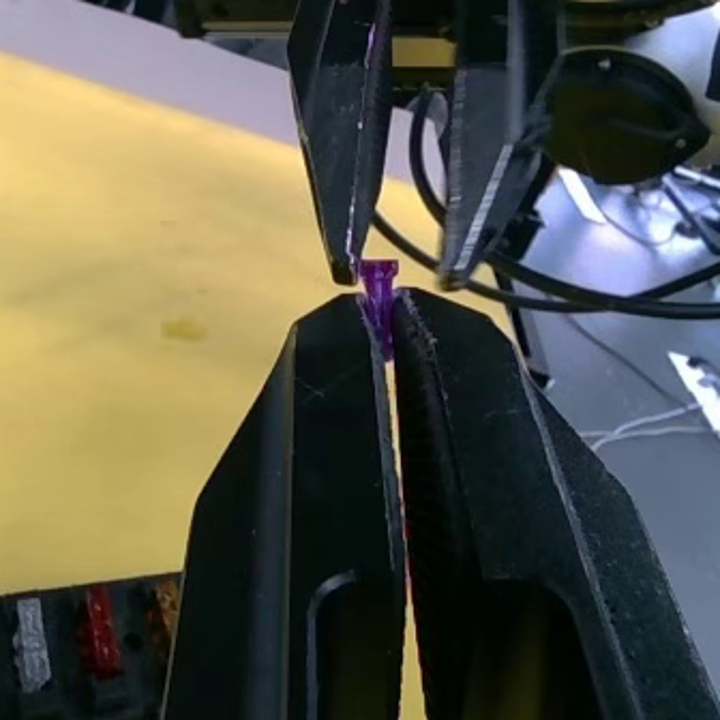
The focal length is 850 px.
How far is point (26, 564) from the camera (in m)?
0.230
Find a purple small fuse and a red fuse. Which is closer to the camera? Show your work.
Purple small fuse: at (376, 275), depth ≈ 10.3 cm
Red fuse: at (99, 650), depth ≈ 19.3 cm
Depths: 10.3 < 19.3
Closer to the camera: purple small fuse
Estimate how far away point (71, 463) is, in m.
0.263
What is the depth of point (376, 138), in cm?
12.8
